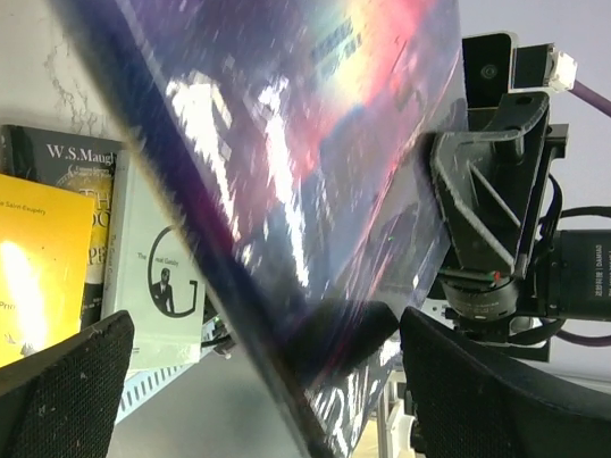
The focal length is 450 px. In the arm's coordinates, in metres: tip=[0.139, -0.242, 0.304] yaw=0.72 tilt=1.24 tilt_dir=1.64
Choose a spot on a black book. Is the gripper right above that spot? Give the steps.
Black book: at (61, 159)
Going straight down, the gripper lands at: (263, 318)
Error right in the image ≈ 0.122 m (measured in the arm's xy plane; from this camera angle, the point appears left of the landing spot)
Error up in the image ≈ 0.104 m
Image right, in the arm's axes = (cos(yaw), sin(yaw)) = (cos(0.72), sin(0.72)) = (0.752, 0.659)
Image up, in the arm's axes = (-sin(yaw), cos(yaw)) = (-0.659, 0.752)
Move = error right · image right + error up · image up = 0.122 · (0.752, 0.659) + 0.104 · (-0.659, 0.752) = (0.023, 0.159) m
Goal = tip + move = (0.139, -0.242) + (0.023, 0.159) = (0.162, -0.083) m
Length of the move = √(0.023² + 0.159²) = 0.161 m
Lined up (within 0.02 m)? 0.161 ≥ 0.02, so no
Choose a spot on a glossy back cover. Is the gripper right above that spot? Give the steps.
Glossy back cover: at (281, 110)
Going straight down, the gripper lands at: (263, 318)
Error right in the image ≈ -0.049 m (measured in the arm's xy plane; from this camera angle, the point appears right of the landing spot)
Error up in the image ≈ 0.051 m
Image right, in the arm's axes = (cos(yaw), sin(yaw)) = (cos(0.72), sin(0.72)) = (0.752, 0.659)
Image up, in the arm's axes = (-sin(yaw), cos(yaw)) = (-0.659, 0.752)
Move = error right · image right + error up · image up = -0.049 · (0.752, 0.659) + 0.051 · (-0.659, 0.752) = (-0.070, 0.006) m
Goal = tip + move = (0.139, -0.242) + (-0.070, 0.006) = (0.069, -0.236) m
Length of the move = √((-0.070)² + 0.006²) = 0.070 m
Lined up (within 0.02 m)? 0.070 ≥ 0.02, so no
